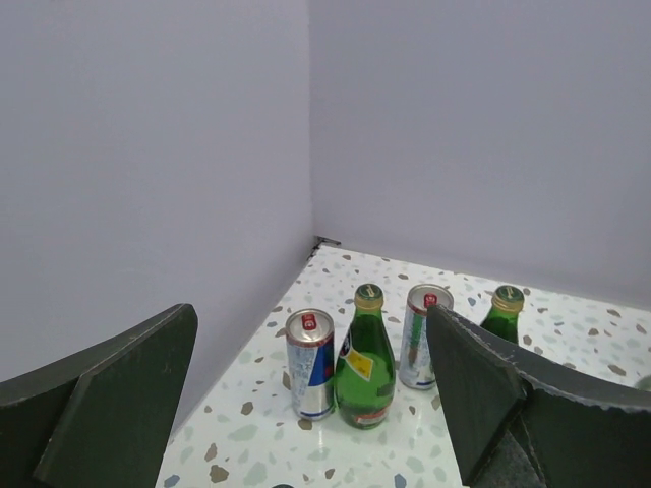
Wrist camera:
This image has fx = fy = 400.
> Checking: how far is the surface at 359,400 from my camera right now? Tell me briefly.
Roughly 0.426 m.
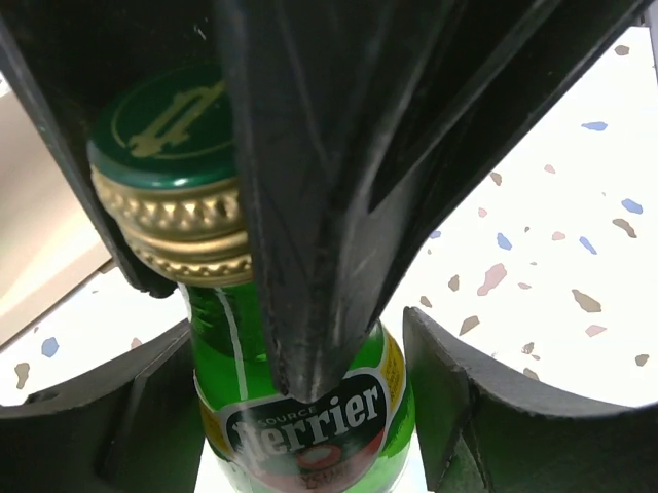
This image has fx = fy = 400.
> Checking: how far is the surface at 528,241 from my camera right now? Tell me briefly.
Roughly 0.290 m.
